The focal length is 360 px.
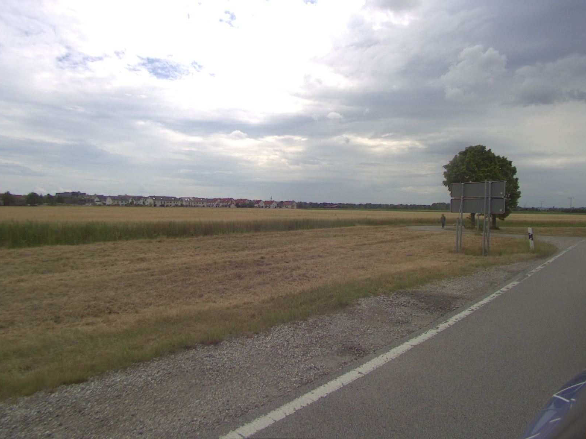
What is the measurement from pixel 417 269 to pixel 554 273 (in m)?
3.23

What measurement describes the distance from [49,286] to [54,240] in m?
9.04

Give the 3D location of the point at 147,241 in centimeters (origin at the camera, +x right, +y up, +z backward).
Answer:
(-670, -97, -1638)

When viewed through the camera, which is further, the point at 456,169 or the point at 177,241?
the point at 456,169

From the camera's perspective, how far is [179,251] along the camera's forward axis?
13.1 meters

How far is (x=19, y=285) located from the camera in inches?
269

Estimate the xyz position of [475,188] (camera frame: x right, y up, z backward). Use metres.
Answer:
(7.62, 1.23, -15.69)

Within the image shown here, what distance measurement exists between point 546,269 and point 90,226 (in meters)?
17.6

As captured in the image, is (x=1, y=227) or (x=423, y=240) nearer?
(x=1, y=227)

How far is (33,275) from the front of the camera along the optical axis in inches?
330

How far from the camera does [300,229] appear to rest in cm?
2797

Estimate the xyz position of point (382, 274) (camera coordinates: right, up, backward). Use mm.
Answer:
(2269, -1348, -9422)

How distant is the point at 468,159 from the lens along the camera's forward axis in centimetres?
3637

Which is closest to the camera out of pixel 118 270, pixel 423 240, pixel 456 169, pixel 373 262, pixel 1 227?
pixel 118 270

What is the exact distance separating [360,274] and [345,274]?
0.50 m

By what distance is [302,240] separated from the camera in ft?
61.2

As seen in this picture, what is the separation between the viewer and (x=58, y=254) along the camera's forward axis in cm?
1115

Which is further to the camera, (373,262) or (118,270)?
(373,262)

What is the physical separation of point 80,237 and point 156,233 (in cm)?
403

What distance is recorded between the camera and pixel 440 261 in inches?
483

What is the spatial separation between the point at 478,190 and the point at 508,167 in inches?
1233

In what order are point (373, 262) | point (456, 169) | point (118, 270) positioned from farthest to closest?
1. point (456, 169)
2. point (373, 262)
3. point (118, 270)

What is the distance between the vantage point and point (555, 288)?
760 cm
